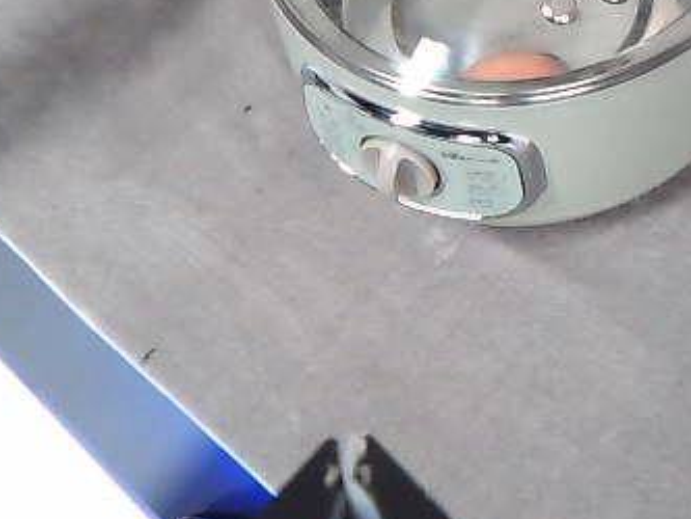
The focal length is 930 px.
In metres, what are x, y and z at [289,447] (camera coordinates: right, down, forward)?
(-0.029, 0.096, 0.477)

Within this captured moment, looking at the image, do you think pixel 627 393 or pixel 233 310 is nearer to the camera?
pixel 627 393

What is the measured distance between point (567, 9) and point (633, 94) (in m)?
0.152

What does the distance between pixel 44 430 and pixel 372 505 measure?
43.2cm

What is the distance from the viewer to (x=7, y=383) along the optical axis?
0.517 metres

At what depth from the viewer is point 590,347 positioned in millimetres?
467

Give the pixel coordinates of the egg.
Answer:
(515,67)

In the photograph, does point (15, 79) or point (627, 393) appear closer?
point (627, 393)

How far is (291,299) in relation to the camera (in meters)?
0.509

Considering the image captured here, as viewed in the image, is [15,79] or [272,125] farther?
[15,79]

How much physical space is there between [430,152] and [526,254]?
0.112 meters

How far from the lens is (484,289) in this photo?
1.607 ft

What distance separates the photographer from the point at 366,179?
1.487 feet

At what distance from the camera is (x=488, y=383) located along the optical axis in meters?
0.470

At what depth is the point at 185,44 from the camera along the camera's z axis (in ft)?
1.932

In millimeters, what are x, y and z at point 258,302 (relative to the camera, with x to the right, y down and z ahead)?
(-48, 23, 512)

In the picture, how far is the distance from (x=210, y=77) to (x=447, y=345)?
22.7 centimetres

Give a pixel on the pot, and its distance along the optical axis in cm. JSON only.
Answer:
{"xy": [521, 169], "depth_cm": 40.9}

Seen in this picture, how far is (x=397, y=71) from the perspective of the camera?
394mm
